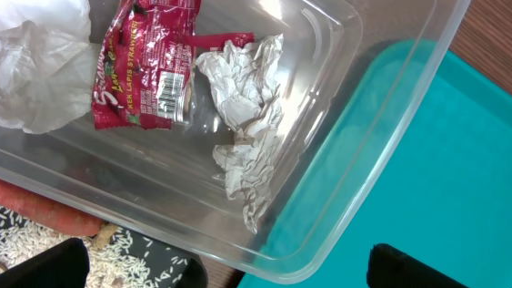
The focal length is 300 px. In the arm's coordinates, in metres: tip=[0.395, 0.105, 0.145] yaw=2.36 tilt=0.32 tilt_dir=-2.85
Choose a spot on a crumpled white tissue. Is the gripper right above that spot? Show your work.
Crumpled white tissue: at (11, 59)
Spot straight below the gripper: (199, 161)
Offset right in the picture ≈ -0.101 m
Offset up in the picture ≈ 0.069 m
Picture right, in the arm's axes = (cos(yaw), sin(yaw)) = (cos(2.36), sin(2.36)) = (-0.710, 0.704)
Picture up, in the arm's axes = (-sin(yaw), cos(yaw)) = (-0.704, -0.710)
Move = offset right · picture right + offset up · picture up = -0.101 · (-0.710, 0.704) + 0.069 · (-0.704, -0.710) = (0.023, -0.120) m
New position = tip + move = (0.395, 0.105) + (0.023, -0.120) = (0.418, -0.015) m
Distance to move = √(0.023² + (-0.120)²) = 0.122 m
Lined up (within 0.02 m)? 0.122 ≥ 0.02, so no
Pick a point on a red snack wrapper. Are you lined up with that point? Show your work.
Red snack wrapper: at (147, 59)
Spot straight below the gripper: (199, 161)
Offset right in the picture ≈ -0.036 m
Offset up in the picture ≈ 0.076 m
Picture right, in the arm's axes = (cos(yaw), sin(yaw)) = (cos(2.36), sin(2.36)) = (-0.710, 0.704)
Picture up, in the arm's axes = (-sin(yaw), cos(yaw)) = (-0.704, -0.710)
Move = offset right · picture right + offset up · picture up = -0.036 · (-0.710, 0.704) + 0.076 · (-0.704, -0.710) = (-0.028, -0.079) m
New position = tip + move = (0.395, 0.105) + (-0.028, -0.079) = (0.367, 0.026) m
Distance to move = √((-0.028)² + (-0.079)²) = 0.084 m
Lined up (within 0.02 m)? 0.084 ≥ 0.02, so no
